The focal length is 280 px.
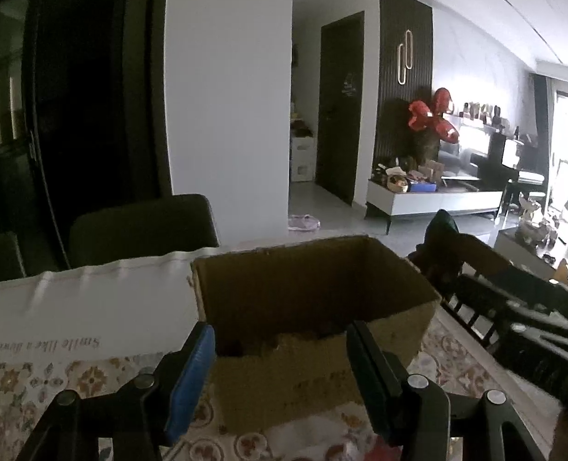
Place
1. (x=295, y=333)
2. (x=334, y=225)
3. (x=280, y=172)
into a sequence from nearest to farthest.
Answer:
1. (x=295, y=333)
2. (x=280, y=172)
3. (x=334, y=225)

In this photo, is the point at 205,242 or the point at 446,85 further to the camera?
the point at 446,85

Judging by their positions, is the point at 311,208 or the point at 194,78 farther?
the point at 311,208

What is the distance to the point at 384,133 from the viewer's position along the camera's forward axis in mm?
2388

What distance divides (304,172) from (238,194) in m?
2.37

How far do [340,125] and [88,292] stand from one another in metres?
2.97

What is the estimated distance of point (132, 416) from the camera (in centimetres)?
5.7

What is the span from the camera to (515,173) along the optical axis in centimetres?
260.9

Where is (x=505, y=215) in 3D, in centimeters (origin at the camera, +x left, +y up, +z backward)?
(-293.1, 27.0, -291.8)

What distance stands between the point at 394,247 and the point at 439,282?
1.55 meters

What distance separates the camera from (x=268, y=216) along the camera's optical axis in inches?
60.47

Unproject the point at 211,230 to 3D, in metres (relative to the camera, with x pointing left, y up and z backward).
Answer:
(0.175, 0.001, -0.671)

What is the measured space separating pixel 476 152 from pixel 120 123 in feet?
11.82

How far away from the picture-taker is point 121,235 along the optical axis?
1.945 ft

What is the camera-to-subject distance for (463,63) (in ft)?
7.43

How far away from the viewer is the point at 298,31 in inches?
132.15

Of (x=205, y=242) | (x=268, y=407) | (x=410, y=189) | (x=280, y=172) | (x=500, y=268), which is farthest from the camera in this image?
(x=410, y=189)

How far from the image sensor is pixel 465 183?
2743 millimetres

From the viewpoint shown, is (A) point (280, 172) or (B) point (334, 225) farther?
(B) point (334, 225)

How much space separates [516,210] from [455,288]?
418.8 cm

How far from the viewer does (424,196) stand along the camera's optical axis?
2.30 m

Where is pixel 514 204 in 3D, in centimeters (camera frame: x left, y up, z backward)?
(-312.4, 43.3, -290.0)

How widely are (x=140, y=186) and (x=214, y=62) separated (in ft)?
2.41
